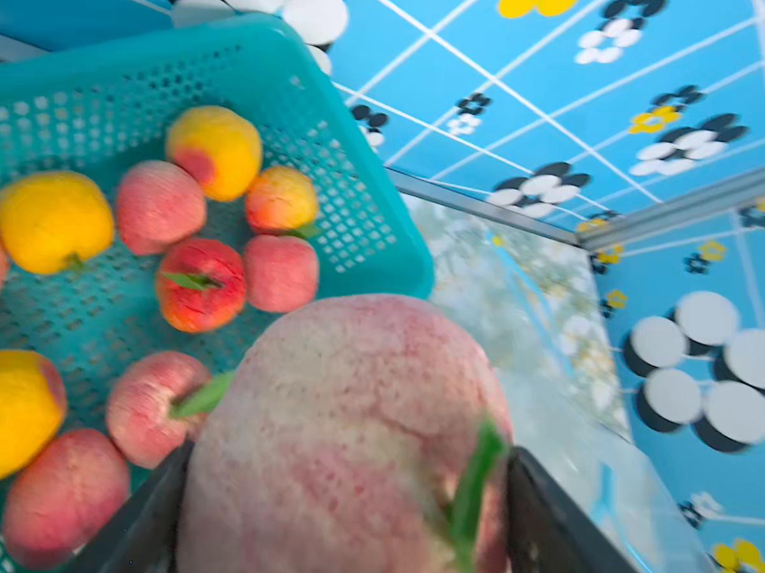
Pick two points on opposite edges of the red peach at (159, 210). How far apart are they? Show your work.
True size: about 6.3 cm
Edge pixels: (133, 167), (177, 241)
Size in the image = sqrt((177 - 133)^2 + (241 - 167)^2) = 86 px
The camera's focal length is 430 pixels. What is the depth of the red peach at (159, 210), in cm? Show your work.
Distance = focal length * true size / size in the image = 430 * 6.3 / 86 = 31.5 cm
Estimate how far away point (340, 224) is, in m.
0.409
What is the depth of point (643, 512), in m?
0.624
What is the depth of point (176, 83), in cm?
32.8
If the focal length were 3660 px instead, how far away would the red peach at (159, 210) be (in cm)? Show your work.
Distance = focal length * true size / size in the image = 3660 * 6.3 / 86 = 268.1 cm
